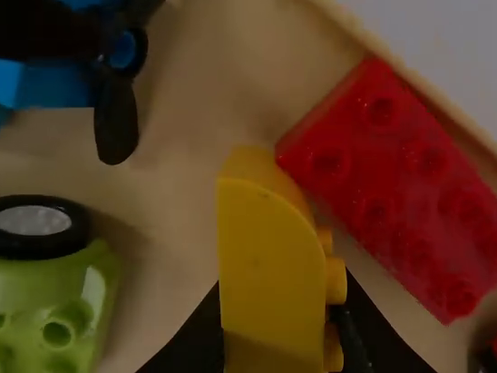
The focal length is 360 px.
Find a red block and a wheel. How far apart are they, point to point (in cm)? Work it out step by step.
Red block: at (411, 193), depth ≈ 9.1 cm
Wheel: at (37, 247), depth ≈ 9.1 cm
Difference across the image ≈ 9.8 cm
Depth difference = 9.1 - 9.1 = 0.0 cm
Total distance = √(difference across the image² + depth difference²) = √(9.8² + 0.0²) = 9.8 cm
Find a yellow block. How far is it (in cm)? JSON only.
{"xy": [273, 275], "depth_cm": 6.7}
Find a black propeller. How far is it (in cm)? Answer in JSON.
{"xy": [121, 57], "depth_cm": 8.2}
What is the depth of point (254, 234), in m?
0.065
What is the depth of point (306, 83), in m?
0.100
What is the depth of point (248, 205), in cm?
6.4
